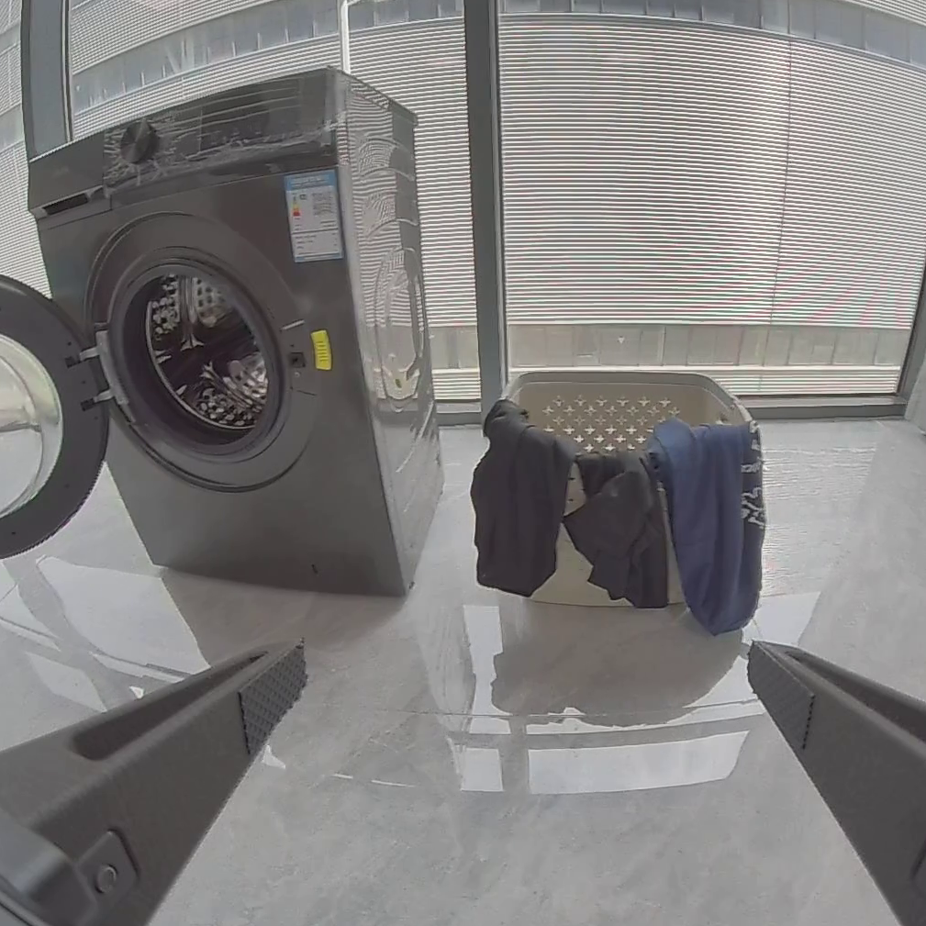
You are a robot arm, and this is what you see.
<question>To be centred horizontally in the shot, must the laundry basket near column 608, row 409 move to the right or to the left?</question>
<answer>left</answer>
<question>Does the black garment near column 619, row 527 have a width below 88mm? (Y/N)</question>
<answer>N</answer>
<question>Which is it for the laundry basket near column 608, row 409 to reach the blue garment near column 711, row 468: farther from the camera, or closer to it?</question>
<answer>closer</answer>
